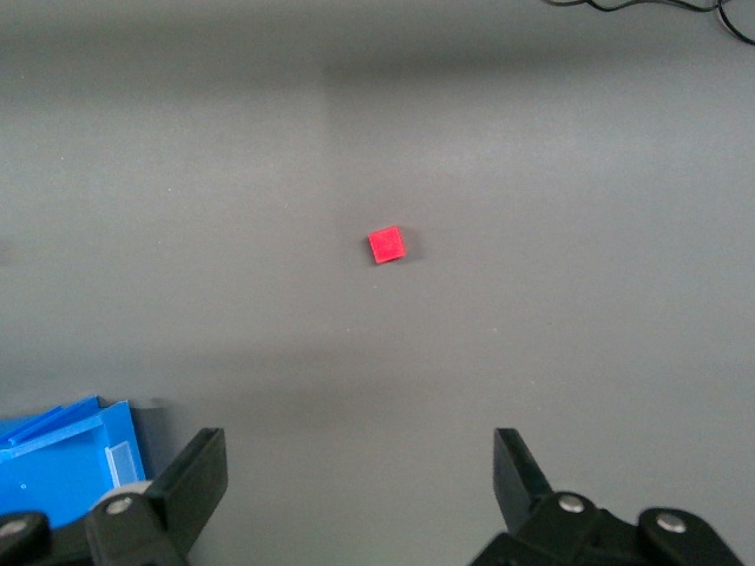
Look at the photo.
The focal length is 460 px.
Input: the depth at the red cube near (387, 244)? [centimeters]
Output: 58 centimeters, roughly.
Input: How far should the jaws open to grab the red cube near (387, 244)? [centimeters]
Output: That'd be about 4 centimeters.
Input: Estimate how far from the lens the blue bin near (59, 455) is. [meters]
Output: That's 0.58 meters.
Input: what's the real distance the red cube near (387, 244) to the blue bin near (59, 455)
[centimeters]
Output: Roughly 50 centimeters in a straight line.
